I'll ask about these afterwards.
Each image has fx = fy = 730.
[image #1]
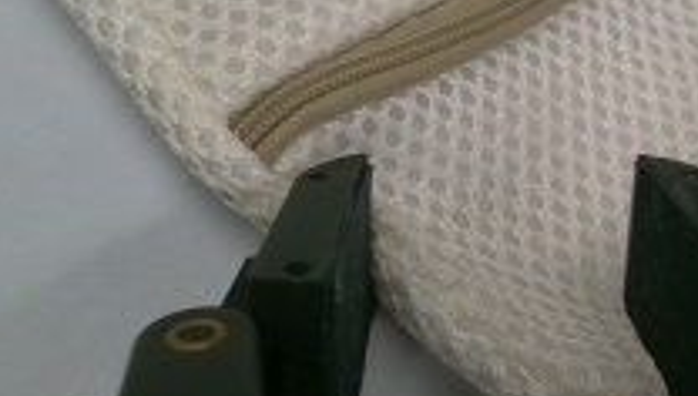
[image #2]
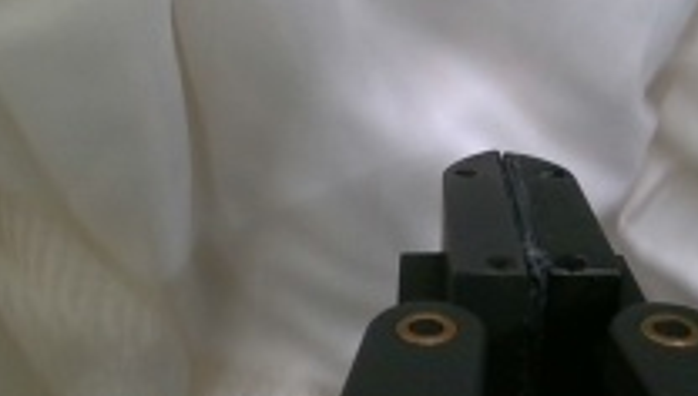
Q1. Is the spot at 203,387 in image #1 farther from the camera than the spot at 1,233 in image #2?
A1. No.

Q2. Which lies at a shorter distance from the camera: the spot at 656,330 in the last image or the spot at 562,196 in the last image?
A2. spot at 656,330 in the last image

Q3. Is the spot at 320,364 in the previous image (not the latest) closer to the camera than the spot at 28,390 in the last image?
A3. Yes.

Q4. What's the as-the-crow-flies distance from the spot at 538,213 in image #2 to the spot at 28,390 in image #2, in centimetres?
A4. 12.6

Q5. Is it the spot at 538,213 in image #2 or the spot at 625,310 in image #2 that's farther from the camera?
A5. spot at 538,213 in image #2

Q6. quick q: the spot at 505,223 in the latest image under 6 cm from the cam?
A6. No.

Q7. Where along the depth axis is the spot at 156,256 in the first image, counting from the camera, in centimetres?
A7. 10.3

